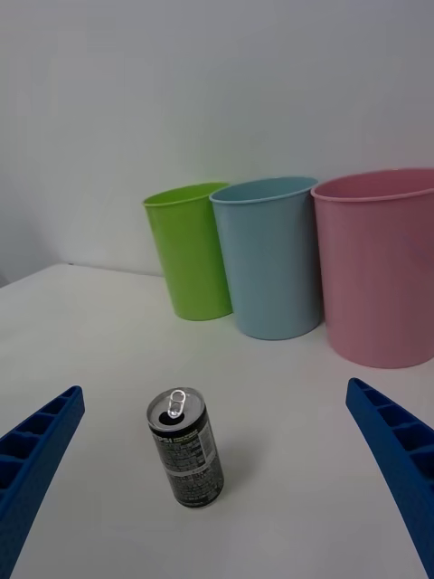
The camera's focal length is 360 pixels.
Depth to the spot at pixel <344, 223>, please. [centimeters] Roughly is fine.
40 cm
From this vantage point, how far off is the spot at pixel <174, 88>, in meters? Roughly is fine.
0.65 m
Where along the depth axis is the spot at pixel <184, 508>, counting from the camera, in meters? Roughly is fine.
0.33 m
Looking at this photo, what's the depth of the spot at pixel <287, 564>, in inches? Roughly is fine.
11 in
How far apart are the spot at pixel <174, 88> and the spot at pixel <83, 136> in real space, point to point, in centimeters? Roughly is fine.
31 cm
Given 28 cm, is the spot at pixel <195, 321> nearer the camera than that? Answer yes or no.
no
